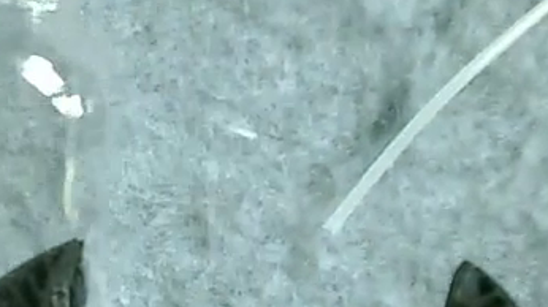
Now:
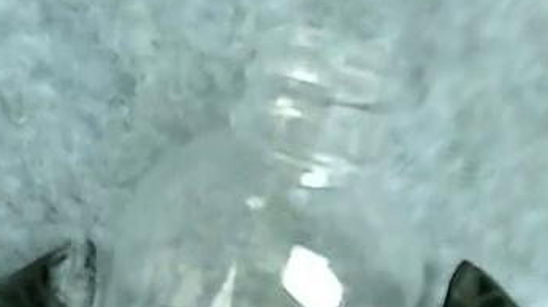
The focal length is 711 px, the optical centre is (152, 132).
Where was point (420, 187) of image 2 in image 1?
[122, 49]
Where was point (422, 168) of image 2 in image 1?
[120, 35]
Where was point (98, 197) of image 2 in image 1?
out of view
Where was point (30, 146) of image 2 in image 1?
out of view
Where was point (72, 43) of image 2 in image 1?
out of view
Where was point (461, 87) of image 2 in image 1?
out of view
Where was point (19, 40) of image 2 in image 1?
out of view
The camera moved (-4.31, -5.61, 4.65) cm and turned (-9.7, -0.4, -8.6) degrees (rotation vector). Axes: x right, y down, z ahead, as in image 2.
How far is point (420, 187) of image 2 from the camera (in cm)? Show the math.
In image 1: (122, 49)
Lens distortion: small
Corrected for the turn = (122, 49) rotated by (9.7, 0.4, 8.6) degrees = (148, -80)
Disparity in x = 148 - 420 = -272 px
Pixels from centre = 148 - 152 = -4 px
Depth = (focal length · move right - pixels from centre · move ahead) / disparity = (711 · (-4.31) - (-4) · 4.65) / (-272) = (-3064.41 - (-18.6)) / (-272) = -3045.81 / (-272) = 11.2 cm
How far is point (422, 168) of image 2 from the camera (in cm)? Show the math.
In image 1: (120, 35)
Lens distortion: small
Corrected for the turn = (120, 35) rotated by (9.7, 0.4, 8.6) degrees = (149, -95)
Disparity in x = 149 - 422 = -273 px
Pixels from centre = 149 - 152 = -3 px
Depth = (focal length · move right - pixels from centre · move ahead) / disparity = (711 · (-4.31) - (-3) · 4.65) / (-273) = (-3064.41 - (-13.95)) / (-273) = -3050.46 / (-273) = 11.2 cm
